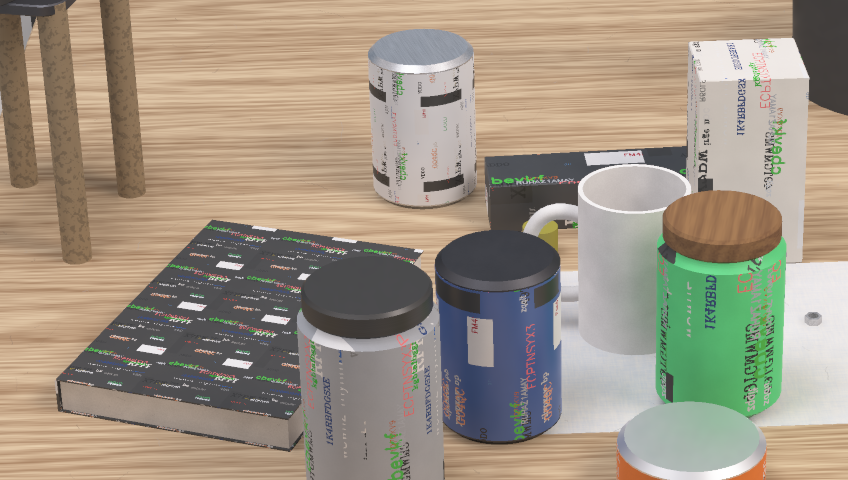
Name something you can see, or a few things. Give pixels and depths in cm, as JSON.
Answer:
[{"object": "box", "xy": [750, 125], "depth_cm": 169.3}]

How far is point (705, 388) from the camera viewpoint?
5.070ft

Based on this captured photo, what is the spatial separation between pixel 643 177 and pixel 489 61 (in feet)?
1.411

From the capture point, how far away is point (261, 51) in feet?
6.874

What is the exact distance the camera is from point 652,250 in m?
1.604

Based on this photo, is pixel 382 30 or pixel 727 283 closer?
pixel 727 283

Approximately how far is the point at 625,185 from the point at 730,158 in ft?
0.289

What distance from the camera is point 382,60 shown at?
1.792m

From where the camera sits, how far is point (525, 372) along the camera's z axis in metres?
1.522

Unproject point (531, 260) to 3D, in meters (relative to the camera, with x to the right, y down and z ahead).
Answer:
(0.063, 0.012, 1.518)

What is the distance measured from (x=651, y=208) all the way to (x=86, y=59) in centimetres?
61.2

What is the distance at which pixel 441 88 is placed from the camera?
1.787 meters

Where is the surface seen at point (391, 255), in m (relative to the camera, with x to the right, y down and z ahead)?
(-0.022, 0.010, 1.719)

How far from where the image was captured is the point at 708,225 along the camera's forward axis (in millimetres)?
1522

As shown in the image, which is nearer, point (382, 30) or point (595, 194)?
point (595, 194)

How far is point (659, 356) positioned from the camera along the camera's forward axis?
5.138 feet

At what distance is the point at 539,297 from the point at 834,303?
271 mm

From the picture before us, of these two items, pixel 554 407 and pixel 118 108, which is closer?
pixel 554 407
